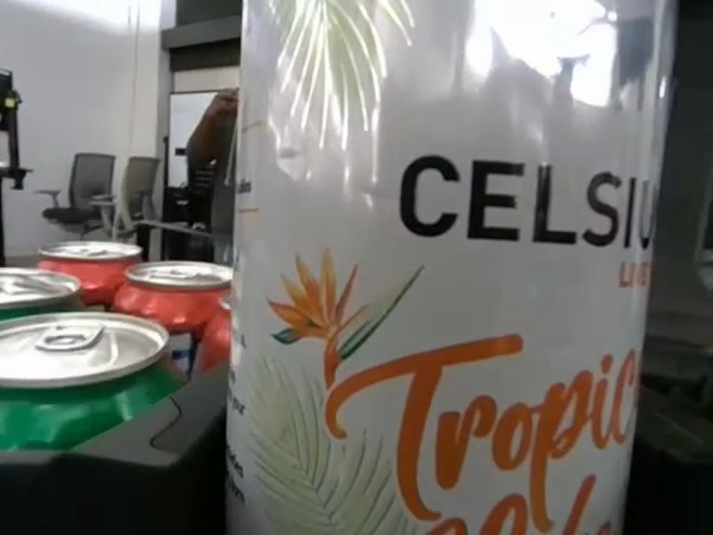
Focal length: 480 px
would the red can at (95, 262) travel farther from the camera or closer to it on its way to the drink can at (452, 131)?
Closer
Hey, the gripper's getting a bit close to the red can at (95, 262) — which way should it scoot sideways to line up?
Left
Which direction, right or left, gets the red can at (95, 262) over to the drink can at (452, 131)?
Right
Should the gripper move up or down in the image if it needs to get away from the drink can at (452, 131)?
Down
